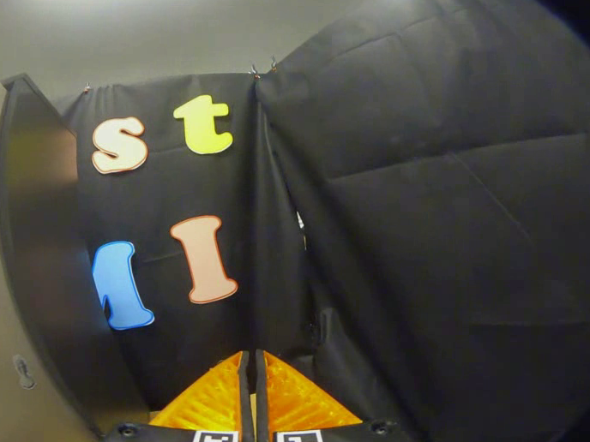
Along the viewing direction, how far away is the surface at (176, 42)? about 36.0 in
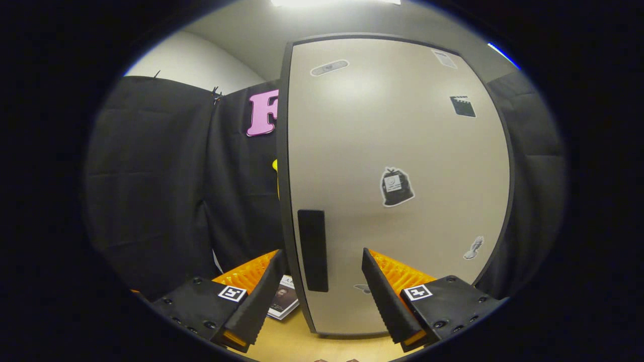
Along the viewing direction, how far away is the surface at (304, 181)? about 8.3 in
